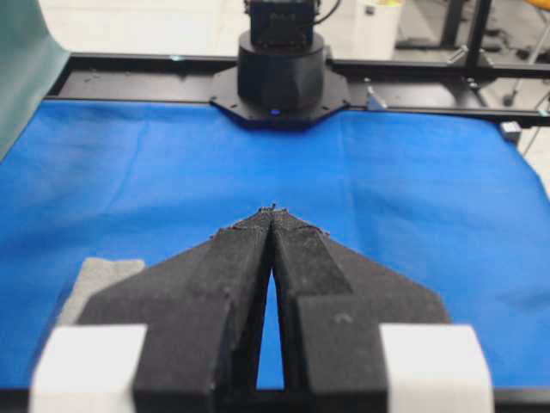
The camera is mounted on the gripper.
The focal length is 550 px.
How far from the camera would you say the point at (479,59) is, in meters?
Approx. 0.906 meters

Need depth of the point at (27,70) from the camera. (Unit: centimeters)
Approx. 75.9 centimeters

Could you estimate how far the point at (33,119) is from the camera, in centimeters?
Approx. 74.5 centimeters

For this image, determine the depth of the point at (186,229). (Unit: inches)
Approx. 21.9 inches

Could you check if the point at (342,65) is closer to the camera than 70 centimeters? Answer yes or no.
No

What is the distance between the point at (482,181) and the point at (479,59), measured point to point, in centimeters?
Approx. 37.3 centimeters

